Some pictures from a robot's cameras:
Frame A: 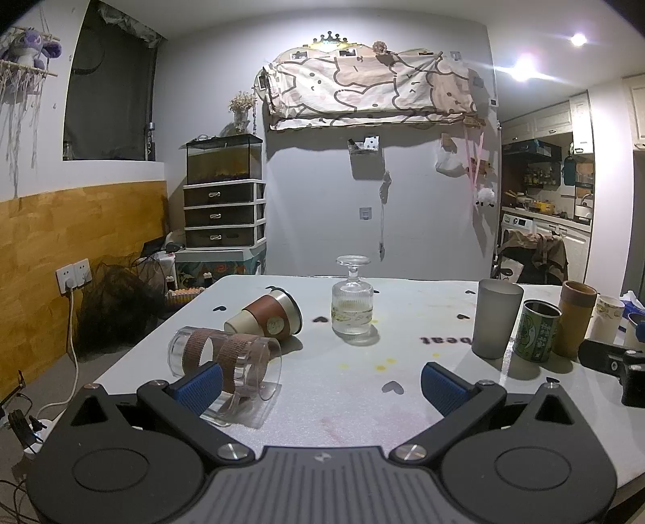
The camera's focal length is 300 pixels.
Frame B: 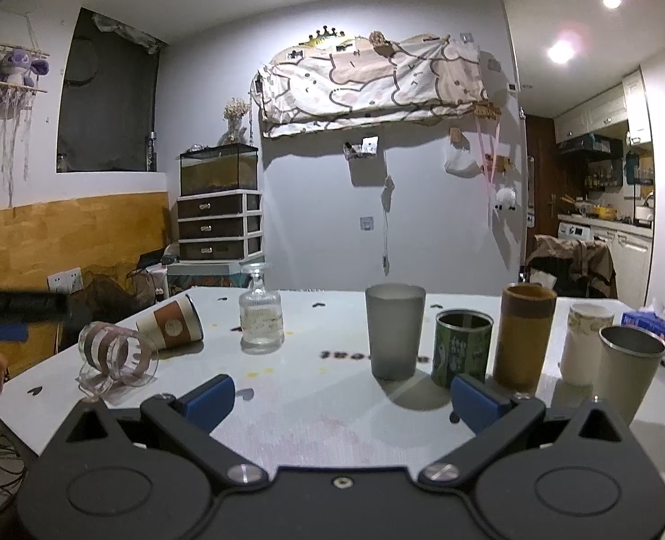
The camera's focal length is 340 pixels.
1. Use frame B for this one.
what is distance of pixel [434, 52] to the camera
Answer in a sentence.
Pixel [434, 52] sits 1.142 meters from the camera.
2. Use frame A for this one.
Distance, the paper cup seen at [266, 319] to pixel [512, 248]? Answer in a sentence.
The actual distance between the paper cup seen at [266, 319] and pixel [512, 248] is close to 1.353 meters.
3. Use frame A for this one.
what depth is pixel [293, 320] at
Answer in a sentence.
Pixel [293, 320] is at a depth of 0.462 meters.
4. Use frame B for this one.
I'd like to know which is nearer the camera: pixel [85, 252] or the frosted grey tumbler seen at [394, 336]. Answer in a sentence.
Of pixel [85, 252] and the frosted grey tumbler seen at [394, 336], the camera is closer to the frosted grey tumbler seen at [394, 336].
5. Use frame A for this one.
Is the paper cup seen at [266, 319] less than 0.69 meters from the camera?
Yes.
